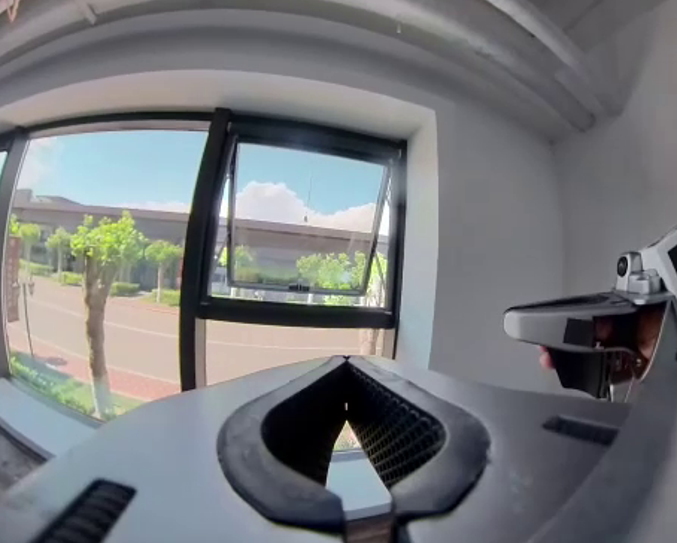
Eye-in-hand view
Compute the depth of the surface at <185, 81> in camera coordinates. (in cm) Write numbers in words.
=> Sixty centimetres.
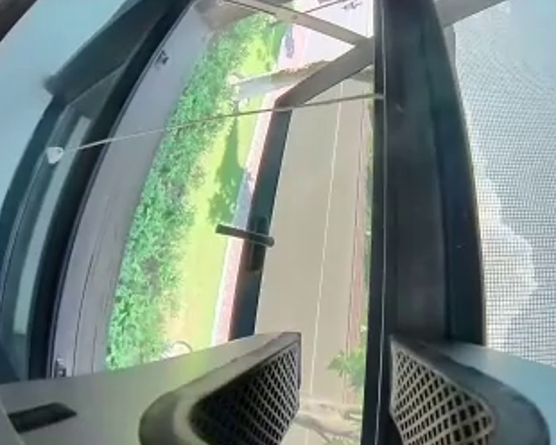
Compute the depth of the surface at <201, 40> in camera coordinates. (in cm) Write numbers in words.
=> Fifty-two centimetres.
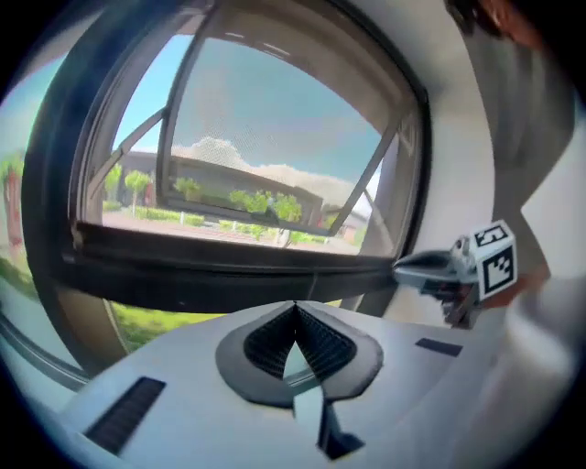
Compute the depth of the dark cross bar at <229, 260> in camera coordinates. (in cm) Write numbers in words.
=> Seventeen centimetres.
